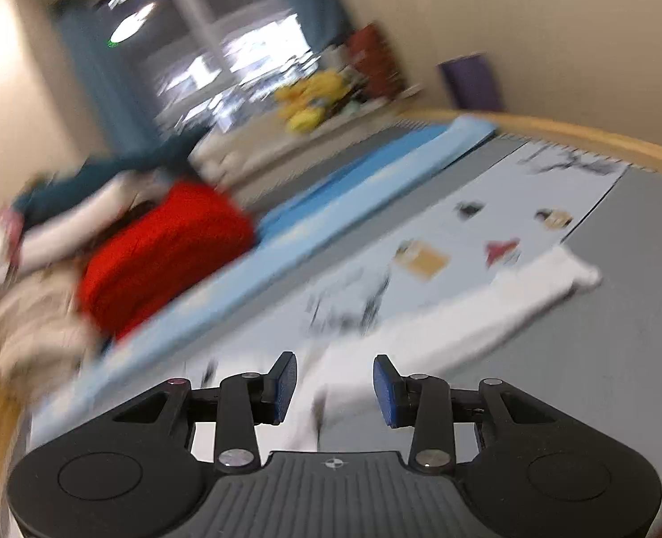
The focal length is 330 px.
1. Tell me: the spot at 483,194 or the spot at 129,35, which is nearer the camera?
A: the spot at 129,35
B: the spot at 483,194
B
2. which is nearer, the spot at 474,238 or the spot at 81,312
A: the spot at 474,238
B: the spot at 81,312
A
3. Estimate the camera's range to the spot at 526,334.
A: 366 mm
B: 252 mm
C: 530 mm
D: 174 mm
A
4. checking depth order, the spot at 465,411 or the spot at 73,296 nearer the camera?
A: the spot at 465,411
B: the spot at 73,296
A
5. What distance separates the spot at 526,334 from the spot at 81,312?
A: 676 mm
B: 1150 mm
C: 397 mm
B
